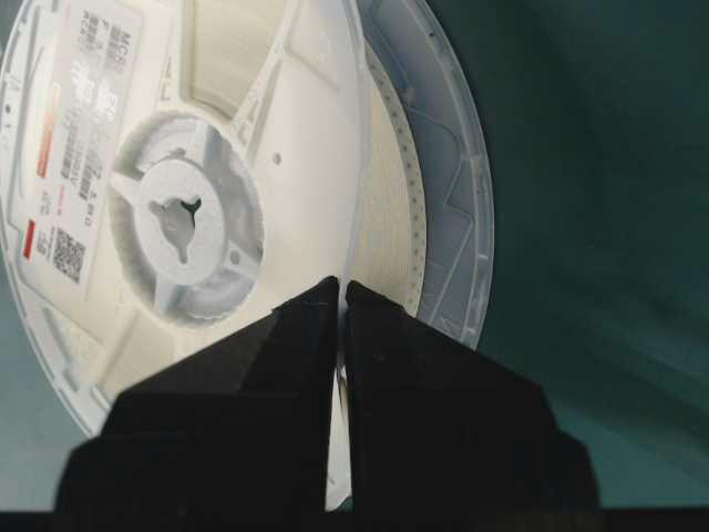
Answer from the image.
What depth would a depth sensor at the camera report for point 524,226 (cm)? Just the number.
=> 14.0
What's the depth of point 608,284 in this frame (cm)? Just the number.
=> 13.4
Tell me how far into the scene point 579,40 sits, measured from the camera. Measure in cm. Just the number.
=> 12.8
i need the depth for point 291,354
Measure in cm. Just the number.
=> 10.5
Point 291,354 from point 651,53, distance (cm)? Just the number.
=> 7.9
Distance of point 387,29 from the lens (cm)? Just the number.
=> 14.5
